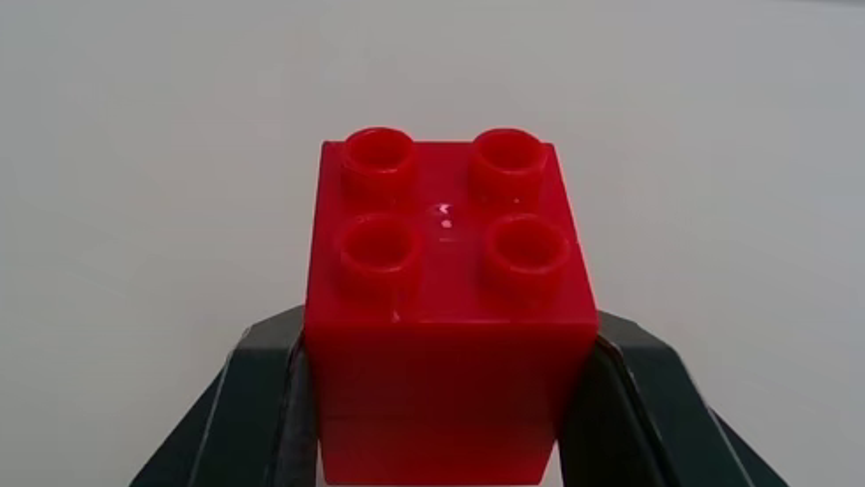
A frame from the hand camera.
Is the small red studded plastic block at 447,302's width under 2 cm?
no
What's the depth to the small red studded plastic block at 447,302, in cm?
7.6 cm
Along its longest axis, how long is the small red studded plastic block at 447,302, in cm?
4.7 cm
